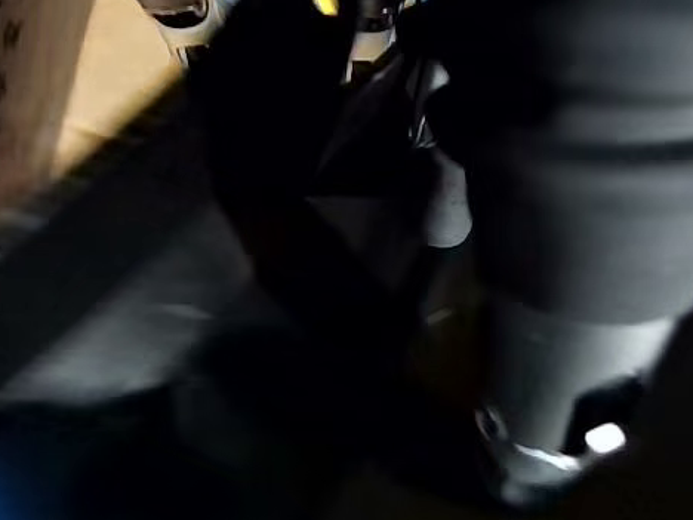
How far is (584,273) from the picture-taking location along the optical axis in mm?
82

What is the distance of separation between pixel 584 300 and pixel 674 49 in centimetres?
4.8

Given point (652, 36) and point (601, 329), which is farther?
point (601, 329)

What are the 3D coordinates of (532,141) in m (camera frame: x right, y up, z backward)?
(0.028, 0.018, -0.067)

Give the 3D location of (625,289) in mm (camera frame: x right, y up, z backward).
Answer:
(52, -5, -83)

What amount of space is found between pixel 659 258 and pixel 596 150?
0.086 ft

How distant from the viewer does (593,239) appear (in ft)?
0.25

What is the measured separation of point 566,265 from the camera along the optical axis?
0.270ft

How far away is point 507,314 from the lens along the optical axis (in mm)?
101

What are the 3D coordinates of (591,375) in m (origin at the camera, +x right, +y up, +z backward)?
(0.056, -0.026, -0.103)

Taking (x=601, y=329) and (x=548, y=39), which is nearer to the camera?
(x=548, y=39)

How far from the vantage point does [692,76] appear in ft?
0.18

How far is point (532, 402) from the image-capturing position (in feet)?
0.37

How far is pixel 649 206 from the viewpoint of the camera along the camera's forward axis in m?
0.07

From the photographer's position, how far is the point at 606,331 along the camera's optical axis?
0.304ft

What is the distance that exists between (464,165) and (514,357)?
0.173 ft

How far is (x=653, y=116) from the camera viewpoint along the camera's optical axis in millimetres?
60

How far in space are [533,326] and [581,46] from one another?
6.1 centimetres

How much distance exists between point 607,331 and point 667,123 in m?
0.05
